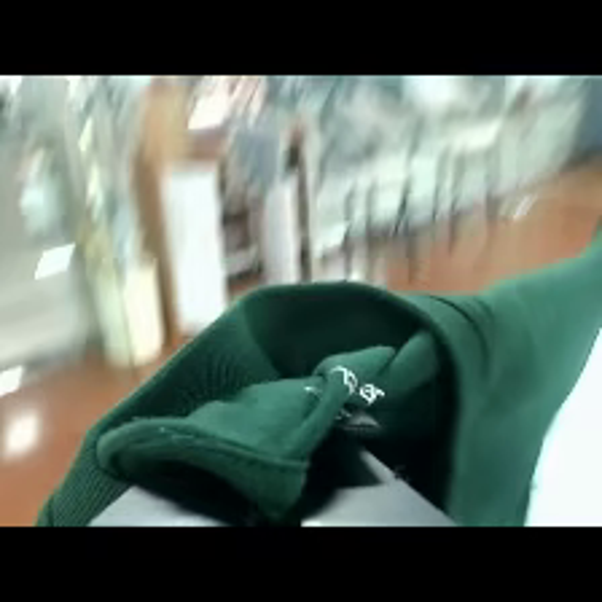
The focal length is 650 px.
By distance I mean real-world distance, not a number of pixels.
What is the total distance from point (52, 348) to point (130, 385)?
348mm

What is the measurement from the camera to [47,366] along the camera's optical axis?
2316 millimetres

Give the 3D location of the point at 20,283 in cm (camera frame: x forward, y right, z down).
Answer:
(219.0, -88.4, -9.4)

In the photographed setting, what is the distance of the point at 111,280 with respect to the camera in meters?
2.302

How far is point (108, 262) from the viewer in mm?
2282

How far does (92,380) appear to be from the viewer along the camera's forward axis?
7.422 ft

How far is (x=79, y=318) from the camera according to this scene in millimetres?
2356

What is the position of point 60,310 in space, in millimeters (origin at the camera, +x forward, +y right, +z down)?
(2305, -786, -3)

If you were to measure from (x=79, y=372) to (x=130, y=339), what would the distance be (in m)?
0.217

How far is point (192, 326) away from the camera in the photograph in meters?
2.542

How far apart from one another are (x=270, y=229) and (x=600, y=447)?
1888 millimetres

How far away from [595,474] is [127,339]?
1741 mm

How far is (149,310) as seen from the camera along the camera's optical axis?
2436 millimetres

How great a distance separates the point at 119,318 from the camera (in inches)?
92.95

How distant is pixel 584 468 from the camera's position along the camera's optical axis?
1049mm

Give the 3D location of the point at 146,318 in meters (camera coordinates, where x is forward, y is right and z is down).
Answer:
(2.433, -0.505, 0.027)
